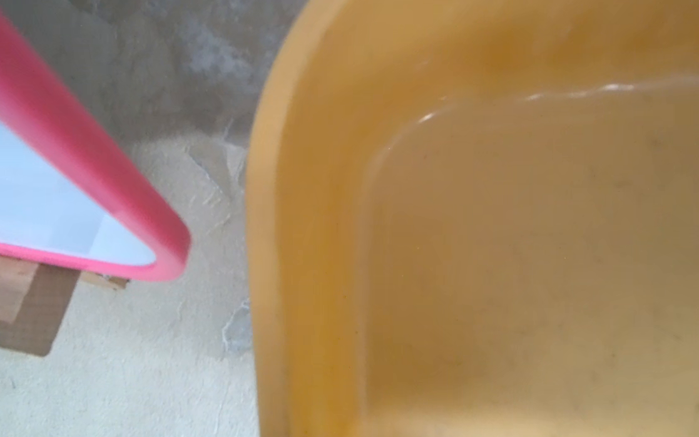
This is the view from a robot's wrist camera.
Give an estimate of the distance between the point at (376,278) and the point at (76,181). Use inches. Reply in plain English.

I'd say 3.4 inches.

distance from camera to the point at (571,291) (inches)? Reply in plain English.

That's 4.7 inches.

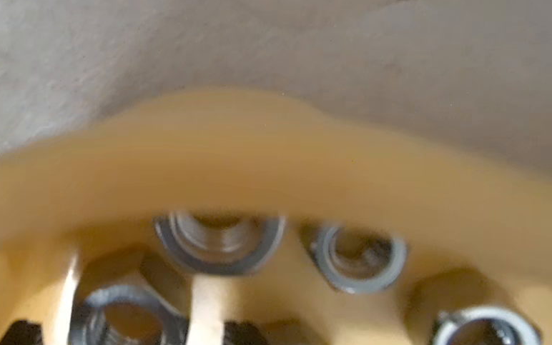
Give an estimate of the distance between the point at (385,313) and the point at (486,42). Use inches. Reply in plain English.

I'd say 2.2 inches.

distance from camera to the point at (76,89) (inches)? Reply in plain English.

That's 3.7 inches.

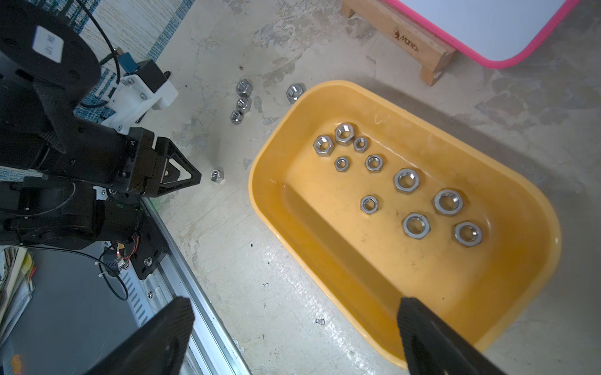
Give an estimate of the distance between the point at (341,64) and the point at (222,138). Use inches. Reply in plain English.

I'd say 8.6 inches.

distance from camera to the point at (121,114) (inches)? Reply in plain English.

That's 8.5 inches.

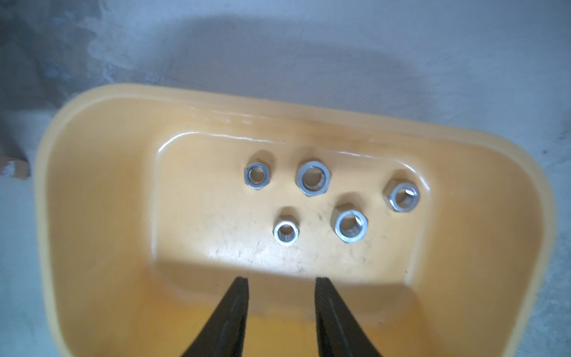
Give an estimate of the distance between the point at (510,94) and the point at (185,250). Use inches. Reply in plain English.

I'd say 10.7 inches.

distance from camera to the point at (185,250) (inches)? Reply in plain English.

That's 6.6 inches.

